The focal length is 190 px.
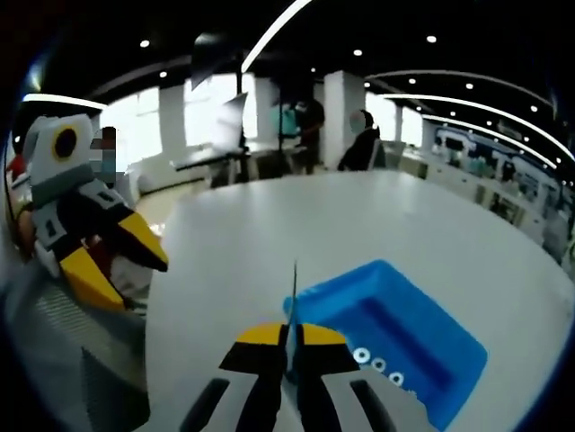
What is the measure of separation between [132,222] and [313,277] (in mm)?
220

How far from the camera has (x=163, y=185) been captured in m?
3.215

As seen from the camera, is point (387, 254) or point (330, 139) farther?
point (330, 139)

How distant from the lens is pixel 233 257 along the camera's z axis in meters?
0.293

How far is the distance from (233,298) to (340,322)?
132 mm

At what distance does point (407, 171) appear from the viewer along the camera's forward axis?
2592 millimetres

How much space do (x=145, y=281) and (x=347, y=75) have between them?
4.138 m

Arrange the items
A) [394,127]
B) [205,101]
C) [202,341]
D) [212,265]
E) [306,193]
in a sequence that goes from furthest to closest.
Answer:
[394,127] > [205,101] > [306,193] > [212,265] > [202,341]

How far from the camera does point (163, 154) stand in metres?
2.939

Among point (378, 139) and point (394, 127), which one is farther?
point (394, 127)

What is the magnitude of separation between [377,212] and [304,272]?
28.7cm

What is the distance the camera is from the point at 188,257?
0.951 ft

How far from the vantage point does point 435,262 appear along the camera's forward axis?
0.857 ft

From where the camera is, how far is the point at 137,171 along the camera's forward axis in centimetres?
282.1

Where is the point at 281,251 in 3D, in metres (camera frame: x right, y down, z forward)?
(-0.013, 0.034, 0.307)

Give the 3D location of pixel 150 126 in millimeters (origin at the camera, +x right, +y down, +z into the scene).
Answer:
(-2700, -2017, 2534)

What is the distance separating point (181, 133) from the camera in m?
2.916
